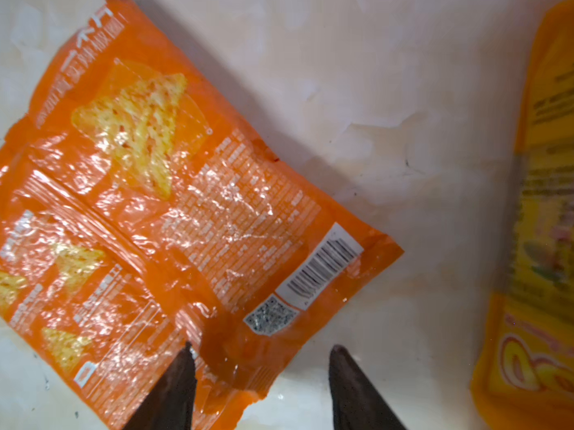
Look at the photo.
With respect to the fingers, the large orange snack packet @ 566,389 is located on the right.
